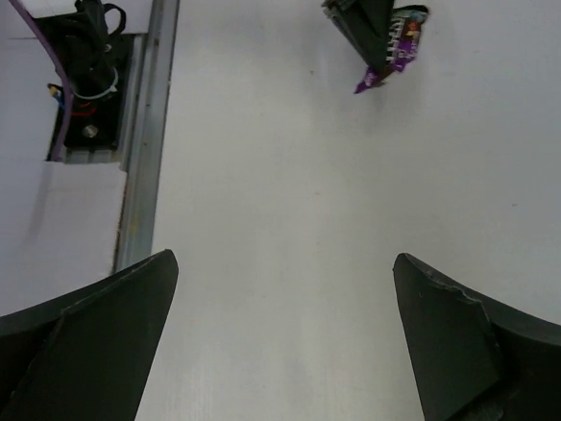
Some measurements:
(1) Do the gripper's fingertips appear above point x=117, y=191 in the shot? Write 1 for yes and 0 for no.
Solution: 0
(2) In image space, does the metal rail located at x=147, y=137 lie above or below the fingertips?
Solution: above
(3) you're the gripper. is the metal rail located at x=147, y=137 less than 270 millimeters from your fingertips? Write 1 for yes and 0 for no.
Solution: 0
